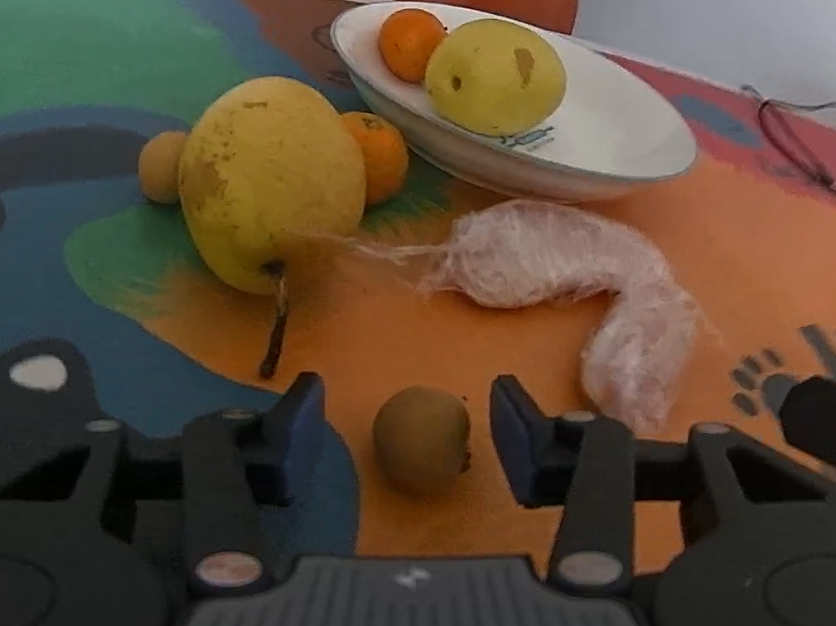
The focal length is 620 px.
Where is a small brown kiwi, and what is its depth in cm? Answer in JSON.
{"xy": [422, 437], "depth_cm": 14.3}
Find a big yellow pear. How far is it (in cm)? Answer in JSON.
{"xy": [268, 180], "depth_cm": 16.7}
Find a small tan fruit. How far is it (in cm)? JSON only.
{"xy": [163, 164], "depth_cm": 21.2}
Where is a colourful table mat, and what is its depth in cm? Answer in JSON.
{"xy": [750, 253], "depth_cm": 31.0}
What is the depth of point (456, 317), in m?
0.213
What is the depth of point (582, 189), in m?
0.252
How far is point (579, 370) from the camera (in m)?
0.206
